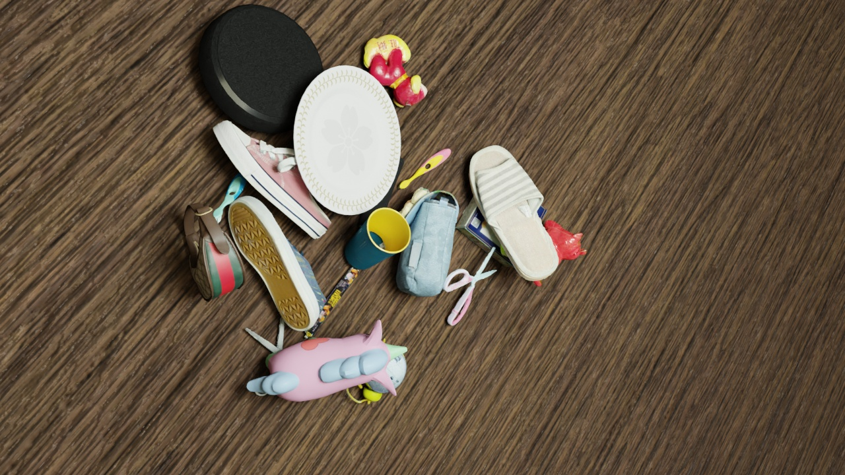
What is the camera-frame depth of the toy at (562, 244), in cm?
121.4
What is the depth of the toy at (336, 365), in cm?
94.4
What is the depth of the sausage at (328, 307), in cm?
104.1
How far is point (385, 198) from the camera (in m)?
1.077
